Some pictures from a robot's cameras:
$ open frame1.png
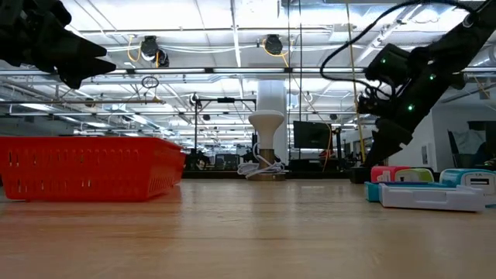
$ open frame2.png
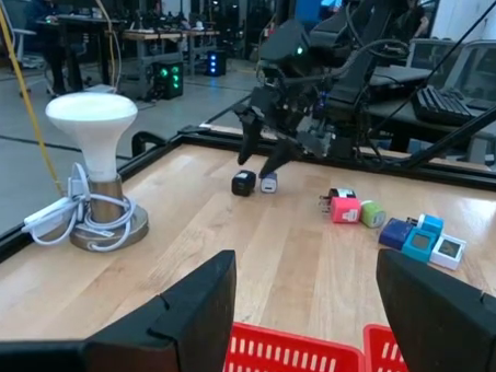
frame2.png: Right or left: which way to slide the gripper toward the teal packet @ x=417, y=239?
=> right
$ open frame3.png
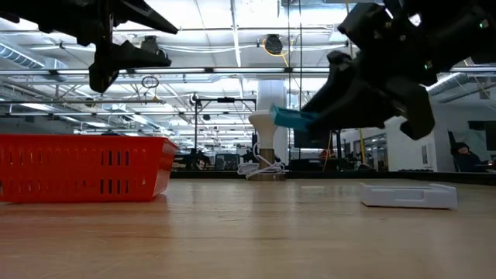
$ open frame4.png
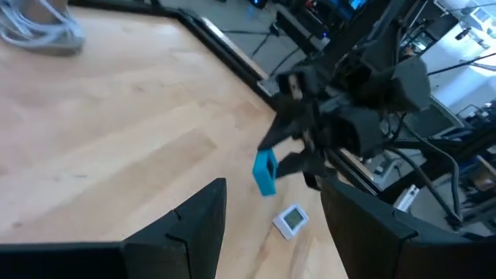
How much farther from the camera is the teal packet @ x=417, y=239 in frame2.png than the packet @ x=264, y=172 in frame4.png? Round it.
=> 9 in
